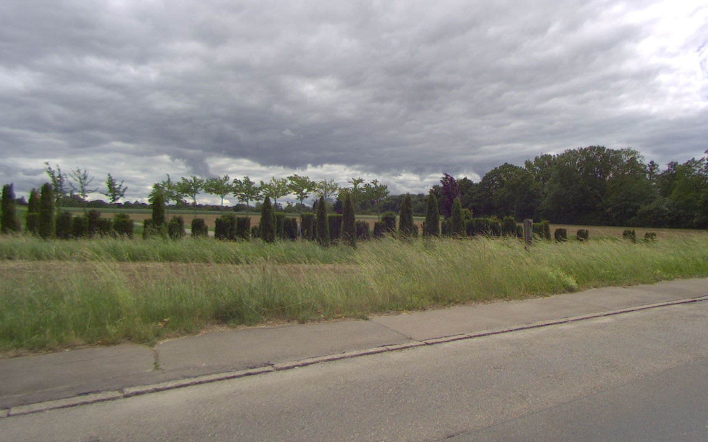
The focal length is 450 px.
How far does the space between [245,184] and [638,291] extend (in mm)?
22960

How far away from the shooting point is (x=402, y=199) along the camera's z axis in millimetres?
19754

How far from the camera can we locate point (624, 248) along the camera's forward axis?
1137 cm

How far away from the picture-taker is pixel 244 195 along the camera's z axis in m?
27.8

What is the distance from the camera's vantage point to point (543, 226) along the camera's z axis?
82.2ft

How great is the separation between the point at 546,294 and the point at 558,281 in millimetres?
924

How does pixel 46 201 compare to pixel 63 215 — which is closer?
pixel 46 201

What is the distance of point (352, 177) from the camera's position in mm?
27844

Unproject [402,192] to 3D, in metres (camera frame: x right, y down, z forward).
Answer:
(2.19, -1.26, 19.84)

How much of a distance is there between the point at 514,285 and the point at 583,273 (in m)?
2.42

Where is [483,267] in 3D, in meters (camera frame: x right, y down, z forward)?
(2.68, 0.93, 9.14)

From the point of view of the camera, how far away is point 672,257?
12.3 metres

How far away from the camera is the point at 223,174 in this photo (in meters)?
28.0

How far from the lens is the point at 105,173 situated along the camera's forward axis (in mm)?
27811

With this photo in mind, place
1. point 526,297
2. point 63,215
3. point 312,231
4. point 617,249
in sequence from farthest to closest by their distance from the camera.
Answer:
point 63,215 → point 312,231 → point 617,249 → point 526,297

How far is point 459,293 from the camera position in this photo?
8263 mm

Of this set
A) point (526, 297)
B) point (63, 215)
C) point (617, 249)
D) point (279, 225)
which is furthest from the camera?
point (63, 215)

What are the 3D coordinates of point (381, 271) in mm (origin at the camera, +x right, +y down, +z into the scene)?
(519, 890, 8232)

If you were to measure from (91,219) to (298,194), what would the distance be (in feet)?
37.8

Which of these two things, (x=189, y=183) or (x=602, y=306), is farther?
(x=189, y=183)

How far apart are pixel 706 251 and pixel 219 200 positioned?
2411cm

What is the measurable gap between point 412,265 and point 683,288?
6137 millimetres

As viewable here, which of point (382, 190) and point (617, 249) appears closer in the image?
point (617, 249)
